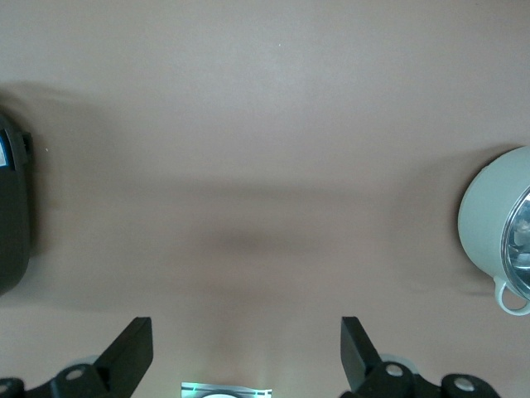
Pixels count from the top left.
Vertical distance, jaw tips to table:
42 centimetres.
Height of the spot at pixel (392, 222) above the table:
0 centimetres.
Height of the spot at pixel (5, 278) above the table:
10 centimetres.
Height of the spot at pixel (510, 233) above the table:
12 centimetres.
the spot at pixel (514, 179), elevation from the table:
9 centimetres.
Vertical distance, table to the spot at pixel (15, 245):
8 centimetres.
